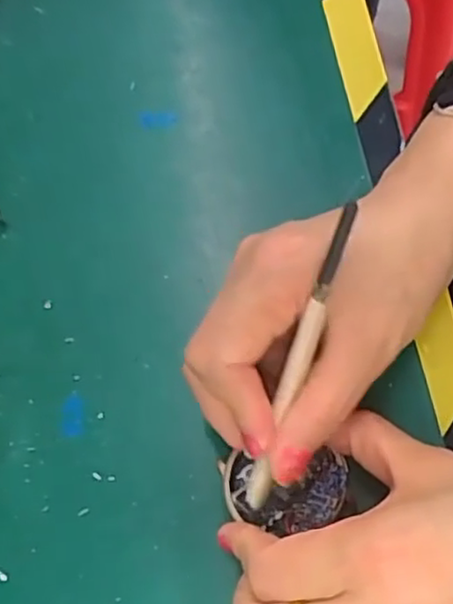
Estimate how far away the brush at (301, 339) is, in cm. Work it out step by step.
Opposite edges: (349, 201), (252, 508)
Physical size across the line of sight ≈ 10.4 cm
Size in pixels = √((349 - 252)² + (508 - 201)²) = 322 px
Focal length ≈ 690 px
Depth = focal length · physical size / size in pixels = 690 · 10.4 / 322 = 22.3 cm
